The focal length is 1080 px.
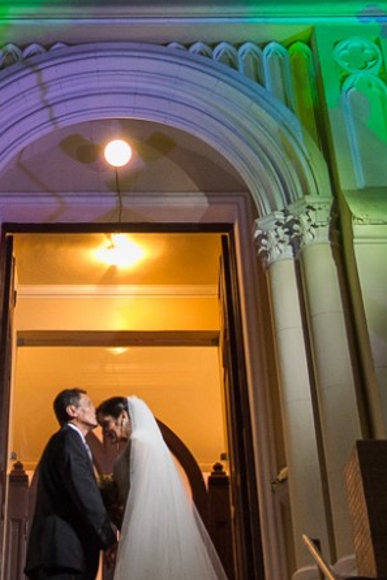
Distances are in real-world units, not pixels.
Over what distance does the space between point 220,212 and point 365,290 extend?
8.93ft

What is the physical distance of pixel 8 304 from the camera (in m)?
11.0

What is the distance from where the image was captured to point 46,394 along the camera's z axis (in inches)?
665

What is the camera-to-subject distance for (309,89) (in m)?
11.0

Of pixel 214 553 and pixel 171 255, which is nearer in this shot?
pixel 214 553

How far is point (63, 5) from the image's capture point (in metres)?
11.0

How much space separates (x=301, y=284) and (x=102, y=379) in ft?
26.0

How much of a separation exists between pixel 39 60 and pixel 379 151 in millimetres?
3506

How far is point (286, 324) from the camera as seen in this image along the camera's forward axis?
32.3ft

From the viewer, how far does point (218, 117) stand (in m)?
10.7

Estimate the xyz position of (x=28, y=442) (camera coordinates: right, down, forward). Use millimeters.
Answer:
(-2588, 2373, 17056)

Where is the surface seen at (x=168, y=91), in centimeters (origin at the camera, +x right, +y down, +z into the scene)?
(-25, -203, 1090)

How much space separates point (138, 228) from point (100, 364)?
5.56 m

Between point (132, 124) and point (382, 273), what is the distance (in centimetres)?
336

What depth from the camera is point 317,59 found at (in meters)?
10.9

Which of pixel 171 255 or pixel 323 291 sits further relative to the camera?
pixel 171 255

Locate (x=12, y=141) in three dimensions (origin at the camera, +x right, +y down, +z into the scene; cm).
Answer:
(-180, -148, 1059)

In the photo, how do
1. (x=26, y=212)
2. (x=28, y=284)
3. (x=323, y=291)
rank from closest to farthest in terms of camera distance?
(x=323, y=291), (x=26, y=212), (x=28, y=284)

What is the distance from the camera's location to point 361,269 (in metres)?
9.56

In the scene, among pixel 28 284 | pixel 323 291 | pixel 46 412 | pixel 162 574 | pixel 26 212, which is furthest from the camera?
pixel 46 412

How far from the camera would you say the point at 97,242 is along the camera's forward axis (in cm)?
1314

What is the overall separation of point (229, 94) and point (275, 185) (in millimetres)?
1110

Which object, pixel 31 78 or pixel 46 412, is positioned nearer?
pixel 31 78
